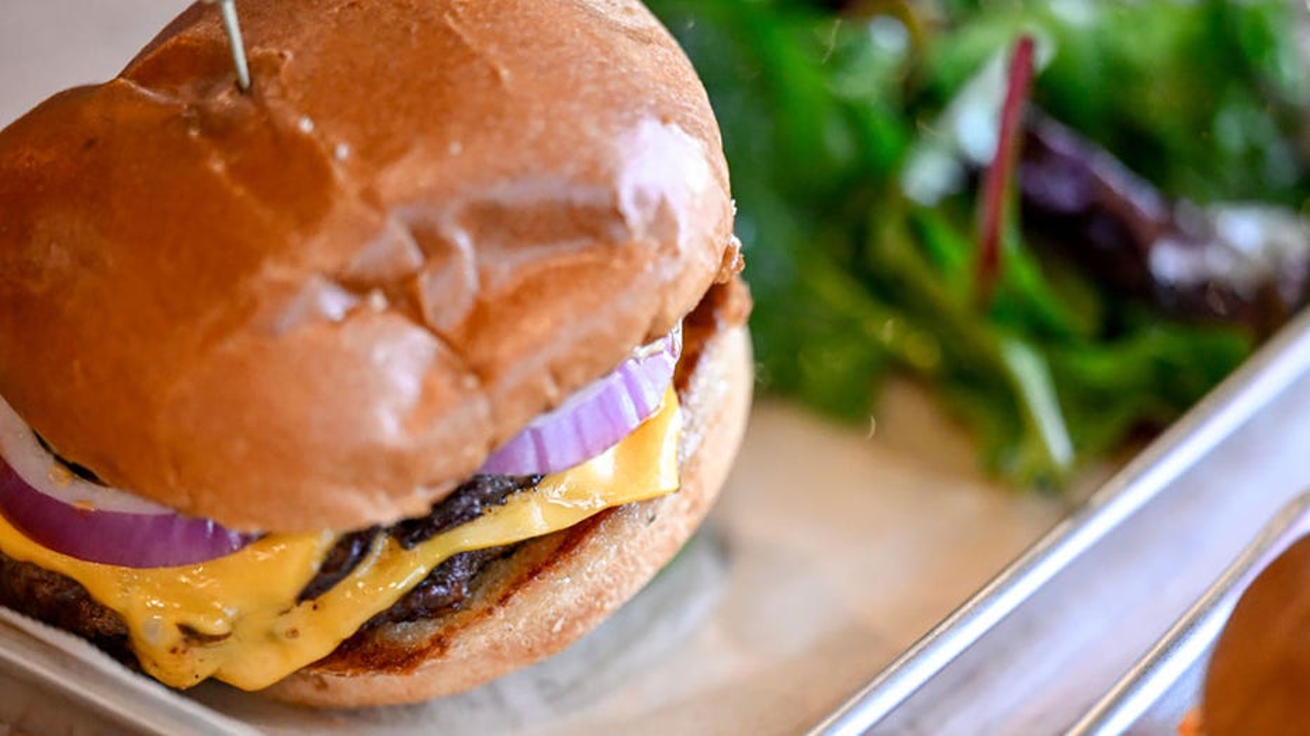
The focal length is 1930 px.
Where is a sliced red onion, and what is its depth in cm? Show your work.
Location: (592, 415)
Endpoints: (487, 474), (681, 351)
Size in the image = sqrt((681 - 487)^2 + (474 - 351)^2) = 230 px
Actual size ≈ 3.2 cm
Depth = focal length * actual size / size in the image = 1930 * 3.2 / 230 = 26.9 cm
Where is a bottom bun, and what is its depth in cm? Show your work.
Location: (548, 568)
Endpoints: (295, 702), (751, 386)
Size in the image = sqrt((751 - 295)^2 + (702 - 386)^2) = 555 px
Actual size ≈ 8.2 cm
Depth = focal length * actual size / size in the image = 1930 * 8.2 / 555 = 28.5 cm
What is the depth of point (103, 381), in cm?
25.0
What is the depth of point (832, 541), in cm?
35.5
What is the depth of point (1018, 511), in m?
0.365
